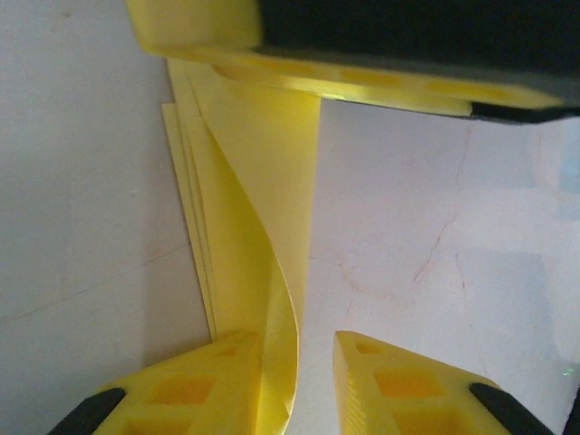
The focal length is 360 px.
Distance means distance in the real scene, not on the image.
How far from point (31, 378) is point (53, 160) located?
0.133 ft

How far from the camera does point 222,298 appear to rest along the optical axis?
0.293ft

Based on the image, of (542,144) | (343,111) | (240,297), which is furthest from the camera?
(542,144)

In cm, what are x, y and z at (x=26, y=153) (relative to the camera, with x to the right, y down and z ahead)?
(-4.8, -1.2, 6.4)

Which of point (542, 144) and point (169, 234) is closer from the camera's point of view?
point (169, 234)

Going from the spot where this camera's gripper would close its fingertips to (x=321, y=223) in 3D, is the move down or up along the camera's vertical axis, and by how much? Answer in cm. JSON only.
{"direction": "up", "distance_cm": 3.3}

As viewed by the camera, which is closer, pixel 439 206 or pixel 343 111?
pixel 343 111

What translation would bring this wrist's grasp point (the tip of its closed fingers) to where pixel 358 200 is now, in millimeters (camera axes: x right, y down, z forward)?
(22, -40, 29)

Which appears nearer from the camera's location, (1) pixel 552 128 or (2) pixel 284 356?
(2) pixel 284 356

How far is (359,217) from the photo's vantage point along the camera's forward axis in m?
0.123

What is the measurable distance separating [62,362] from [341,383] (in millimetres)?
59

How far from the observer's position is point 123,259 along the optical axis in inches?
2.95

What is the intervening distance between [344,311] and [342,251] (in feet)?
0.066

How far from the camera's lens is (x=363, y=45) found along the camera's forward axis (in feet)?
0.104

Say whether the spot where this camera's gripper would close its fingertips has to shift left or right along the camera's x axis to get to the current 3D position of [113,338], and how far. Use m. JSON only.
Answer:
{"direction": "left", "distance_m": 0.039}

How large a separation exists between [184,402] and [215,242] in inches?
1.40

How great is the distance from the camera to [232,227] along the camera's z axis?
9.1 centimetres

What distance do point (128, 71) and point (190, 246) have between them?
0.040 metres

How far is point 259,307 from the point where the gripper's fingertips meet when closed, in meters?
0.015

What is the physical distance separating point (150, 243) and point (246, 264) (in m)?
0.025

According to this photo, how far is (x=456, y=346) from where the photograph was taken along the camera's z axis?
171 mm

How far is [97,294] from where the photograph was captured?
0.072 meters

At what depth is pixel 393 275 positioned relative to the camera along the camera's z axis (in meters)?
0.137

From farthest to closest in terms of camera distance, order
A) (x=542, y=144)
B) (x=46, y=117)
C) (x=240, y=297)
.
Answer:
(x=542, y=144)
(x=240, y=297)
(x=46, y=117)

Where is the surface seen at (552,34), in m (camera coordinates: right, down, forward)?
(0.019, -0.013, 0.025)

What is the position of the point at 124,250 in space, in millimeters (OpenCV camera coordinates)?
(-35, 7, 75)

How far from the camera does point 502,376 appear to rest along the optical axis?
208 mm
